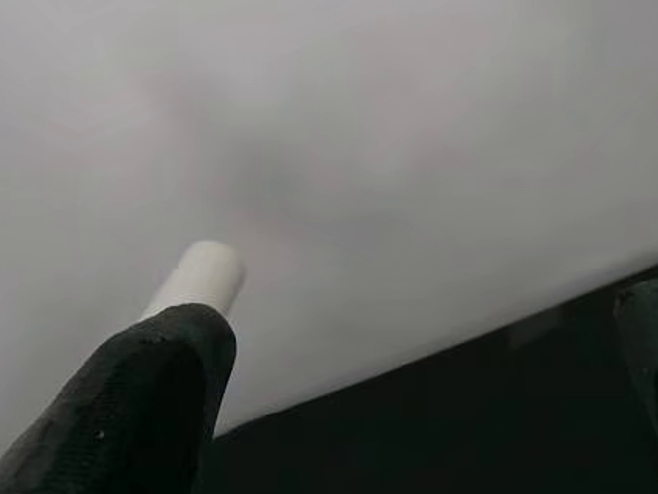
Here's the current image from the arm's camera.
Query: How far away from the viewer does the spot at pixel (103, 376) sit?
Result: about 7.5 cm
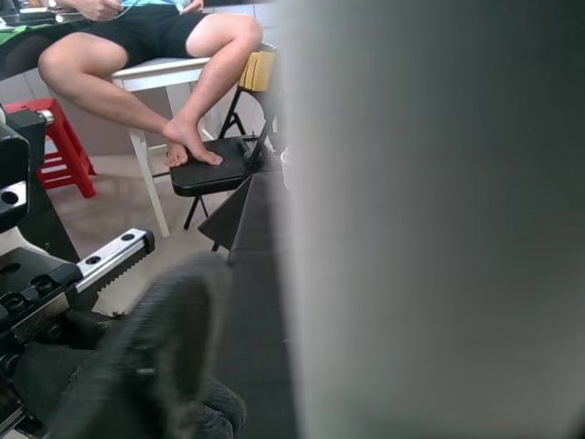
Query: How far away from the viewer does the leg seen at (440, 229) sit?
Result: about 10.5 cm
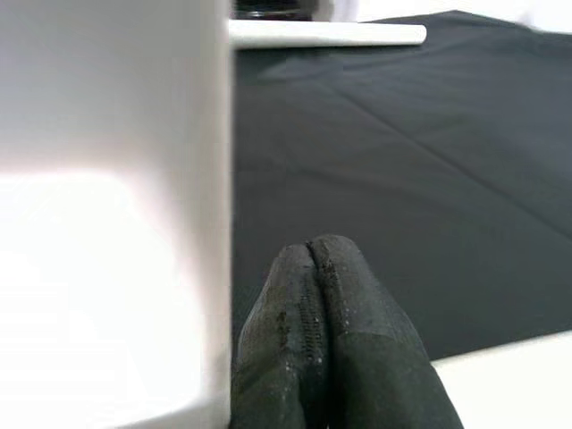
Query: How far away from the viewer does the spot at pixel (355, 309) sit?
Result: about 6.6 cm
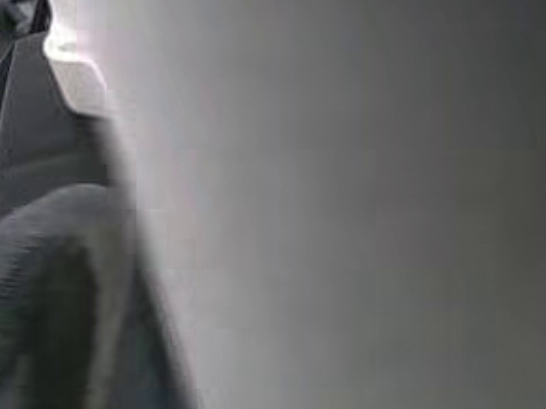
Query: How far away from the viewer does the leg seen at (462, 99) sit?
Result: about 6.0 cm
